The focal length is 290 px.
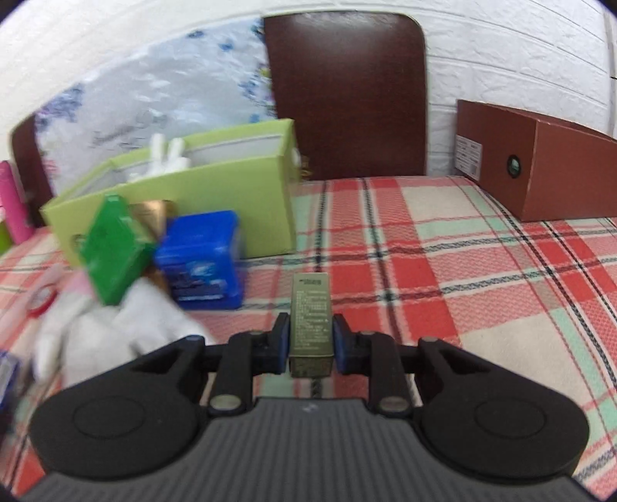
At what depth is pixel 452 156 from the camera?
39.7 cm

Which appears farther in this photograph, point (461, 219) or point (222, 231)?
point (461, 219)

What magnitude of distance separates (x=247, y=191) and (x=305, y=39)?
246mm

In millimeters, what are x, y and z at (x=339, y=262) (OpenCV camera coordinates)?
(24, 9, 237)

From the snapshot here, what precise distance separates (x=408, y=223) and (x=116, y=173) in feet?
1.329

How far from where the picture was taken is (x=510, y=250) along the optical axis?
216 mm

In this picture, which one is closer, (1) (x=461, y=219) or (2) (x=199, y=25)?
(1) (x=461, y=219)

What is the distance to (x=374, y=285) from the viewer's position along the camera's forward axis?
0.683 feet

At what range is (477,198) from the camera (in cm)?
29.2

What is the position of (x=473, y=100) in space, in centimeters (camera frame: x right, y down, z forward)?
(25.0, -23.0, 34.2)

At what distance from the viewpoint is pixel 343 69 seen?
0.317 meters

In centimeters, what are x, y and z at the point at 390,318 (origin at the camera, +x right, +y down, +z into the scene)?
(5.3, 4.5, 18.1)

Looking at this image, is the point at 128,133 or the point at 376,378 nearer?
the point at 376,378

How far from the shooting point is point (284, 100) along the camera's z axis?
0.342m

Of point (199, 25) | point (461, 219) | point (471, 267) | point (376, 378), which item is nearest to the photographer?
point (376, 378)

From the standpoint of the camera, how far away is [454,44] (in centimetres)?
29.8

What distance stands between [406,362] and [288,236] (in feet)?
0.550

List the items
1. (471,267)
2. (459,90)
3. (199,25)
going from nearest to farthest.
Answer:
(471,267)
(199,25)
(459,90)

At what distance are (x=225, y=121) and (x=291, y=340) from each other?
341 millimetres

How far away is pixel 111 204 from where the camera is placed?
17.2cm

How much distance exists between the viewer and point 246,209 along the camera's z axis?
0.220 meters

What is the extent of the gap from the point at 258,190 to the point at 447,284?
0.160m

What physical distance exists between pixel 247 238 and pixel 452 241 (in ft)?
0.595
